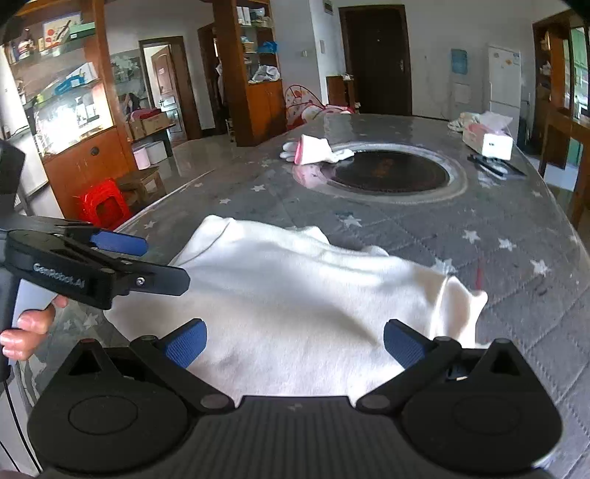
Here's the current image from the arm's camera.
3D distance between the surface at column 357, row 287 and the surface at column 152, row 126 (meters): 4.18
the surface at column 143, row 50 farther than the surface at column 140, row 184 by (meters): 1.28
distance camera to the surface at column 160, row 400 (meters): 0.05
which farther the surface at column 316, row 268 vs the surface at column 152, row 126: surface at column 152, row 126
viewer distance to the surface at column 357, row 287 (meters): 0.19
